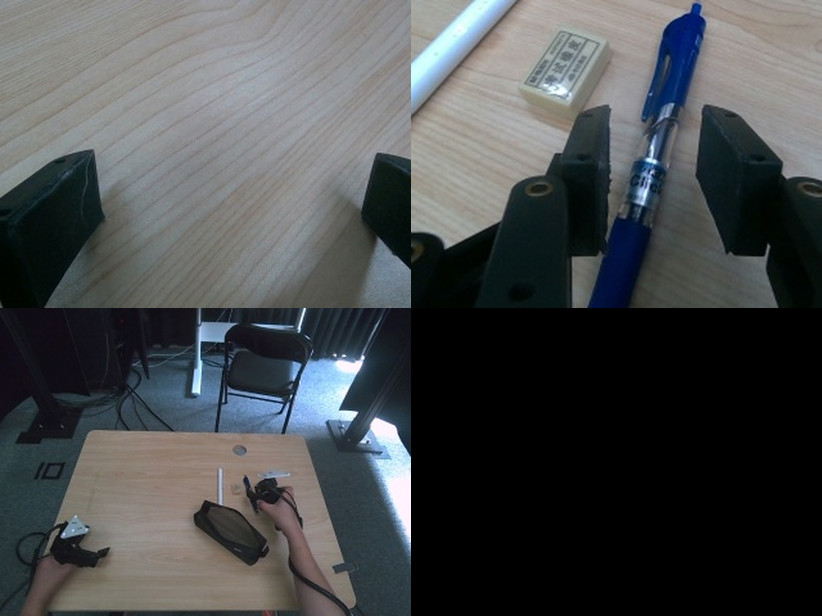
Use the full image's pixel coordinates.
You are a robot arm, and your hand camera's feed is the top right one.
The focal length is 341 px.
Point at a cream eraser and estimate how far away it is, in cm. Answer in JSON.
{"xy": [566, 72], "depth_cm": 12.5}
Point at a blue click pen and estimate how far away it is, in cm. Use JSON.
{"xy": [672, 56], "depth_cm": 13.0}
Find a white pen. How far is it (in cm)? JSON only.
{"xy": [446, 43], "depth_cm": 13.6}
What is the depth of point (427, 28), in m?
0.15
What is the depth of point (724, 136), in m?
0.08
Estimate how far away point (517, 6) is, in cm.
15.9
